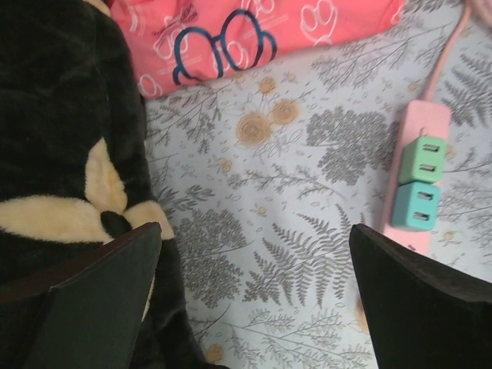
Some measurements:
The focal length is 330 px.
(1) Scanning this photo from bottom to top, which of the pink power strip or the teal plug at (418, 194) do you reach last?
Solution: The pink power strip.
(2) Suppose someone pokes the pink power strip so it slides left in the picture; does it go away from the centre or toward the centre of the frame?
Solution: Toward the centre.
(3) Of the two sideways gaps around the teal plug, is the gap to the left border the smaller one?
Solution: No.
